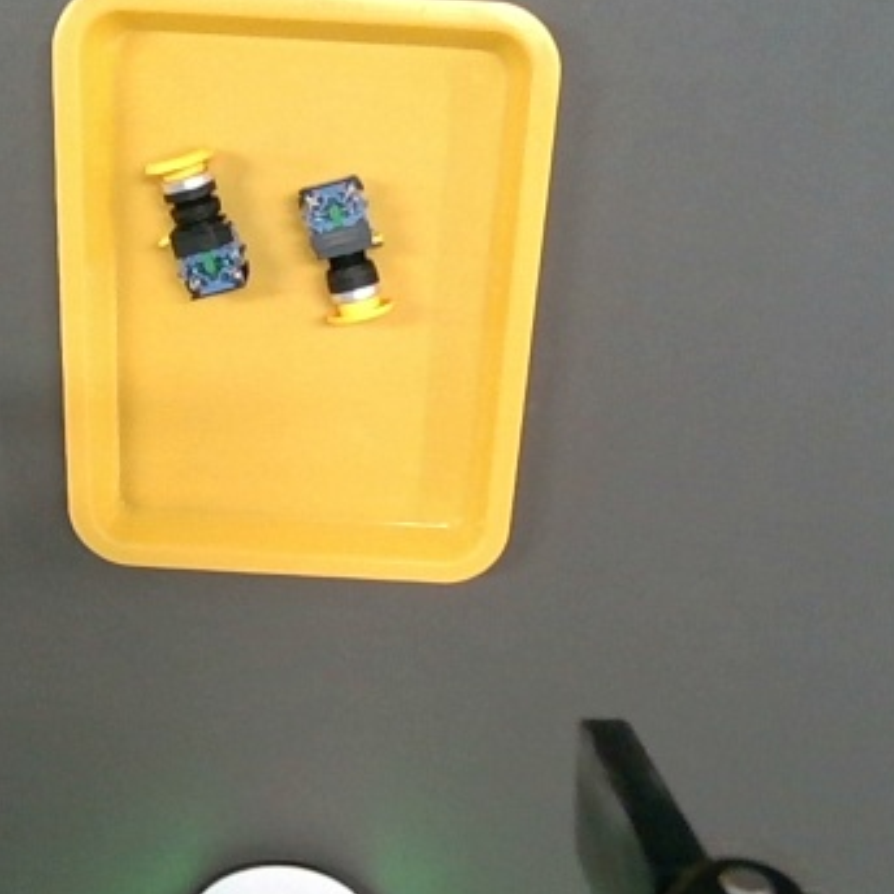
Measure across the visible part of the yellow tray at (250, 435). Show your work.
Actual size ≈ 26.5 cm
Edges: (62, 269), (534, 295)
Size in the image = sqrt((534 - 62)^2 + (295 - 269)^2) = 473 px
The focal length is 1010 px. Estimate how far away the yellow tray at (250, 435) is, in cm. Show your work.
Distance = focal length * actual size / size in the image = 1010 * 26.5 / 473 = 56.6 cm
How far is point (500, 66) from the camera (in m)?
0.548
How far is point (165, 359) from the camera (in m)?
0.604
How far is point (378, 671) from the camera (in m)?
0.669
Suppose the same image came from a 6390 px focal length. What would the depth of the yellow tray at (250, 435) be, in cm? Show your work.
Distance = focal length * actual size / size in the image = 6390 * 26.5 / 473 = 358.0 cm
